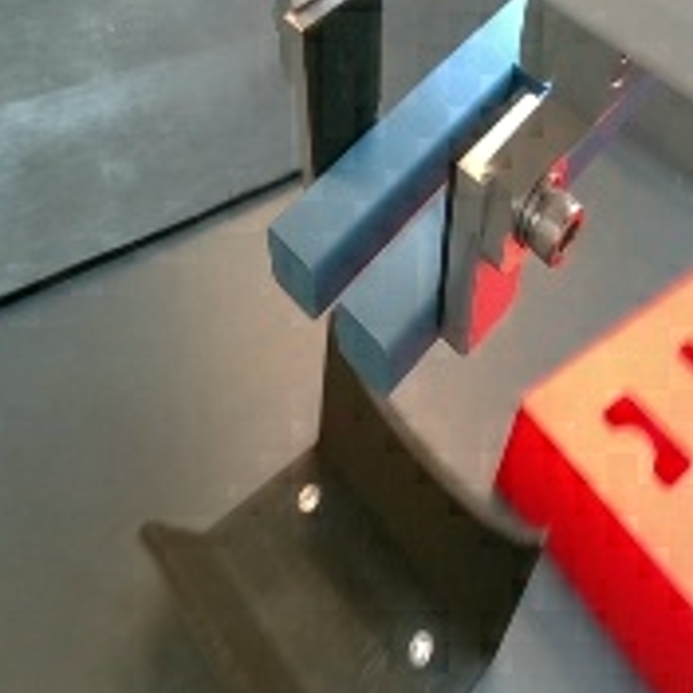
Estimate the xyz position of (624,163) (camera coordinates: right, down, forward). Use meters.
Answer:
(0.258, -0.128, 0.559)

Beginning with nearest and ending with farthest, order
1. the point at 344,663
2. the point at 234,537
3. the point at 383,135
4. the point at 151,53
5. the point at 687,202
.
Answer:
the point at 383,135, the point at 344,663, the point at 234,537, the point at 151,53, the point at 687,202

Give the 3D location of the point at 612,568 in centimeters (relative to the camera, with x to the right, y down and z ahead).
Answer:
(12.3, 7.7, 27.6)

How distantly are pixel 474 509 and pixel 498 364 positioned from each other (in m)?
0.153

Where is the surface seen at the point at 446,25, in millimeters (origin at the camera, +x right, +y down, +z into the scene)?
(95, -227, 576)

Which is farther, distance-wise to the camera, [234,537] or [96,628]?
[234,537]

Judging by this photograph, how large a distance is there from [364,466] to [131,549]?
0.112 meters

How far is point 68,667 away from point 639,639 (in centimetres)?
24.9

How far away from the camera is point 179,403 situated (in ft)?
1.115

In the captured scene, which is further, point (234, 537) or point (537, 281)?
point (537, 281)

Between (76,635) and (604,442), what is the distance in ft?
0.810

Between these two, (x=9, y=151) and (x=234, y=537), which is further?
(x=9, y=151)

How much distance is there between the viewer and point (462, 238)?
11.9 cm

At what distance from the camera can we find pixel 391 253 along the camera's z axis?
0.138m

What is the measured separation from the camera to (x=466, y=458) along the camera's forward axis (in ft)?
1.119

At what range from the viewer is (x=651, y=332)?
342 millimetres

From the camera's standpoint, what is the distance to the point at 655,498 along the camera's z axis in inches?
10.77

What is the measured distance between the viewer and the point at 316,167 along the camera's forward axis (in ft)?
0.500

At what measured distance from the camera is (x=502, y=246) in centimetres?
11.3

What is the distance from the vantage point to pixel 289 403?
0.349 m

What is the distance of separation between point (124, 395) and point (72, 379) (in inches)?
1.16

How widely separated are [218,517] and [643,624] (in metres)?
0.202

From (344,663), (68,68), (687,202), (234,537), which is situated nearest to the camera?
(344,663)
